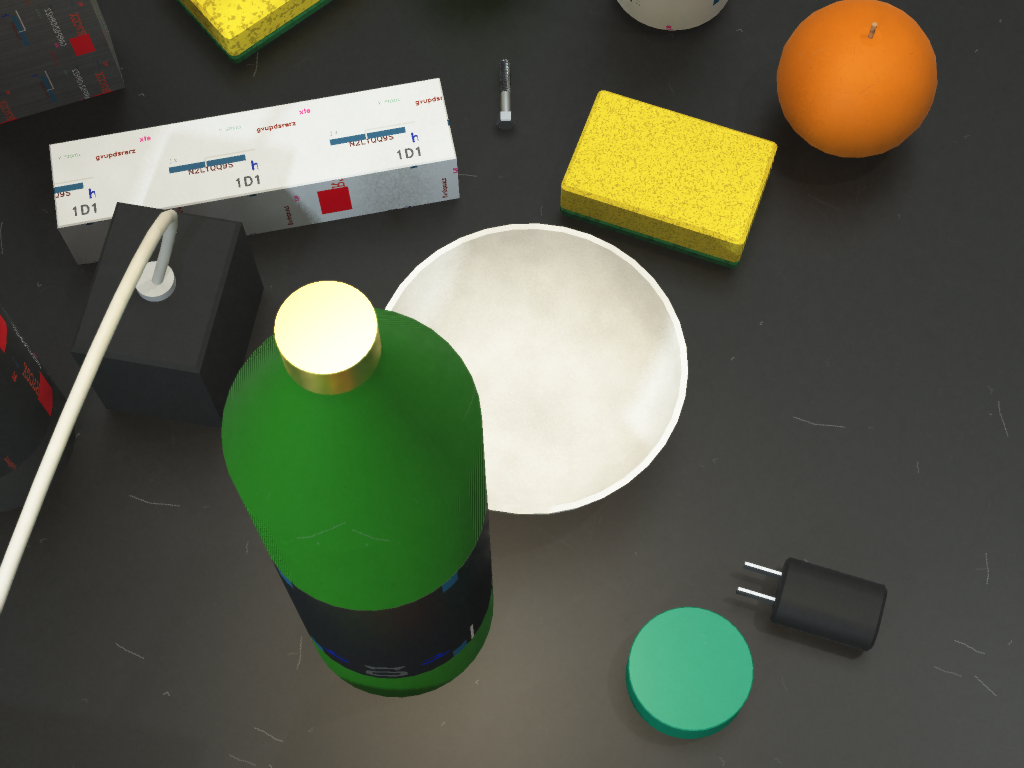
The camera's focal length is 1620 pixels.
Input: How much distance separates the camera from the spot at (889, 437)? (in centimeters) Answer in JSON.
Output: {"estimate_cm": 79.2}
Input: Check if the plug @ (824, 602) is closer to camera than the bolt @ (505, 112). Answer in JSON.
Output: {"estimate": true}
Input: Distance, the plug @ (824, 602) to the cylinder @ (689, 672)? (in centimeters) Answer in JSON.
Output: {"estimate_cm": 7.0}
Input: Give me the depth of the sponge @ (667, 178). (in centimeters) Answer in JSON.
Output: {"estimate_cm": 81.5}
